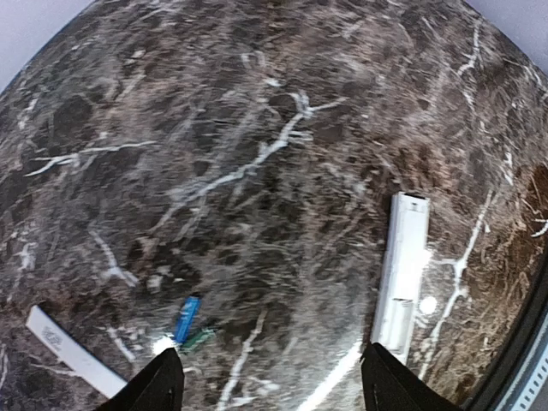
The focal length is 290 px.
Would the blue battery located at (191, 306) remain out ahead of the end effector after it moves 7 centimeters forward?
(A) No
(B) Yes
(B)
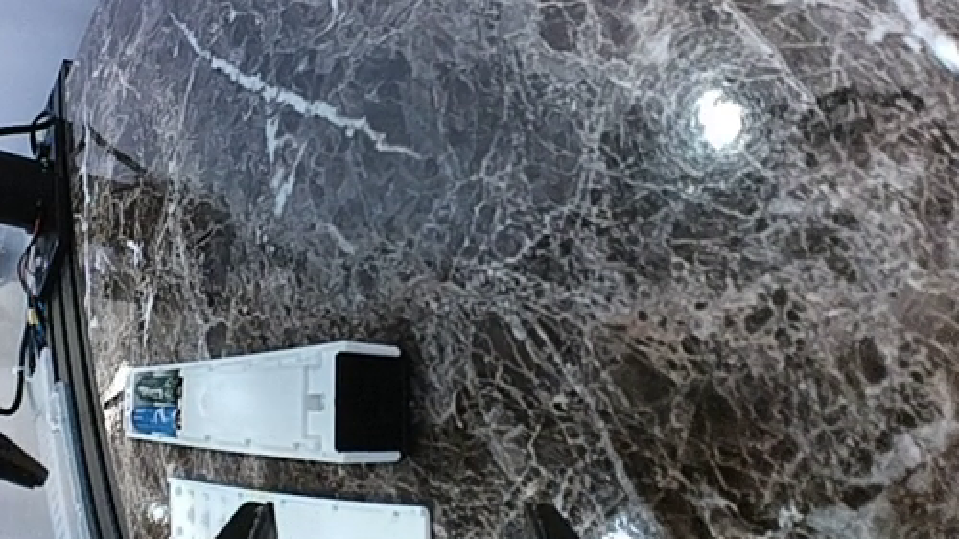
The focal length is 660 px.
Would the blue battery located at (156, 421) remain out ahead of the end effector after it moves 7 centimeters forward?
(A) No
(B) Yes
(B)
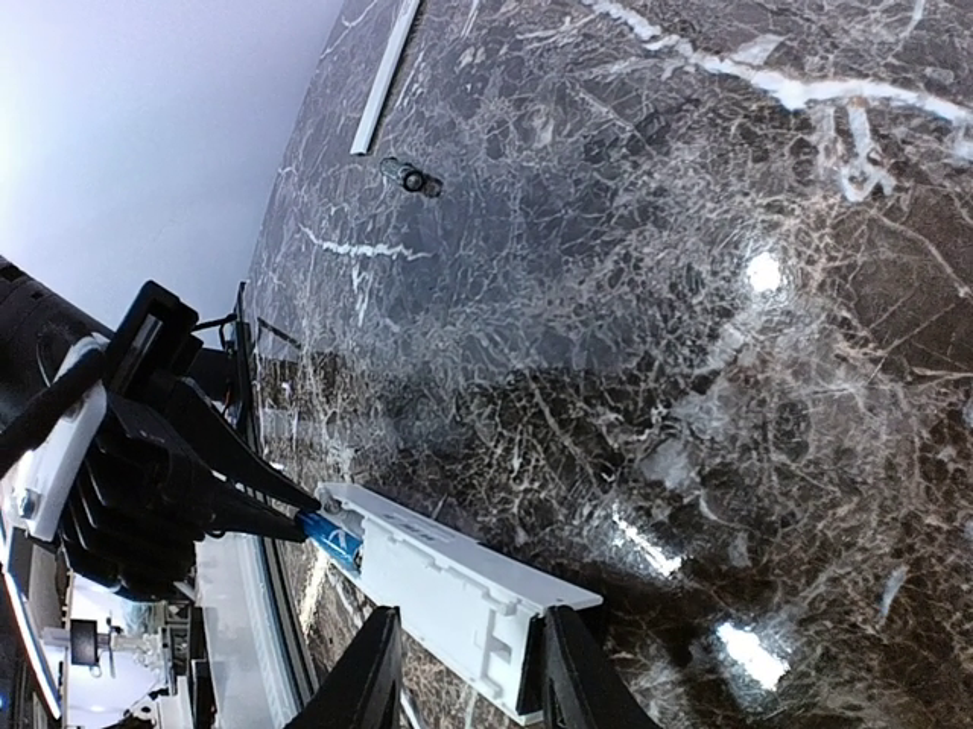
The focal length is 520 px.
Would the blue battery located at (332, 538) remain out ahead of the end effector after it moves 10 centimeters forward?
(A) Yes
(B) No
(B)
